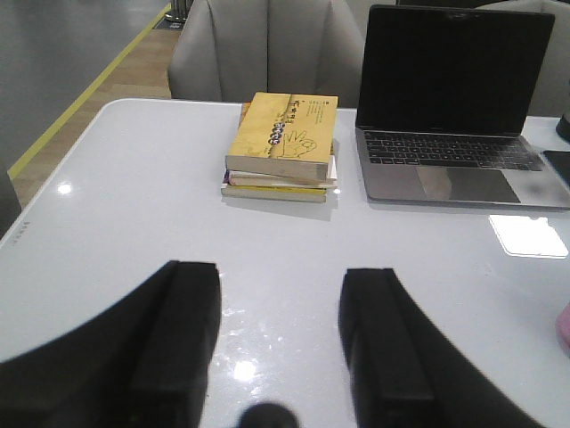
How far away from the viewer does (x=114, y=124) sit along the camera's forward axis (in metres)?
0.79

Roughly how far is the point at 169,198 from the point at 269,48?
1.934 feet

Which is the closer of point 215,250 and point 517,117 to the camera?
point 215,250

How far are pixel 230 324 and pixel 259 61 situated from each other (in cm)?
77.3

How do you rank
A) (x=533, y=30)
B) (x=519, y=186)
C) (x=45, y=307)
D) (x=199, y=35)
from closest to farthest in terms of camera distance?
1. (x=45, y=307)
2. (x=519, y=186)
3. (x=533, y=30)
4. (x=199, y=35)

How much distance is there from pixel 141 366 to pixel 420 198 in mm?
598

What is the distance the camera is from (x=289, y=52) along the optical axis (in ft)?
3.52

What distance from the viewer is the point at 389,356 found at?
78 millimetres

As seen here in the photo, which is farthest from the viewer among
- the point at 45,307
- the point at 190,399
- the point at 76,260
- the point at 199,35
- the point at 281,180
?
the point at 199,35

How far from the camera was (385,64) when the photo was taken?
74.2cm

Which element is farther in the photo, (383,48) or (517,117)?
(517,117)

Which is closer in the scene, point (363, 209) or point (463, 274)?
point (463, 274)

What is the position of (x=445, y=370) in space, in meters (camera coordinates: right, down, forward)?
(0.027, 0.030, 0.074)

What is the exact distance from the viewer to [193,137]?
0.76 meters

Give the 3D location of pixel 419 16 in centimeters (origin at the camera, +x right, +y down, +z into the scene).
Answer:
(21.4, -28.4, 70.5)

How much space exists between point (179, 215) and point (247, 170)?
0.11m

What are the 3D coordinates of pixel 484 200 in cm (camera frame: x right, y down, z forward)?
(28.8, 0.9, 63.9)

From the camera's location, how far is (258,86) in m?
1.11

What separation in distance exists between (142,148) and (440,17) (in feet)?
1.74

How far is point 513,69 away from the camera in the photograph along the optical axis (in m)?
0.74

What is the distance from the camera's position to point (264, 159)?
0.61 metres

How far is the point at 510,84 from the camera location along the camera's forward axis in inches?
29.73

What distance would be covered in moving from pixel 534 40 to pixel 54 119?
2.28m
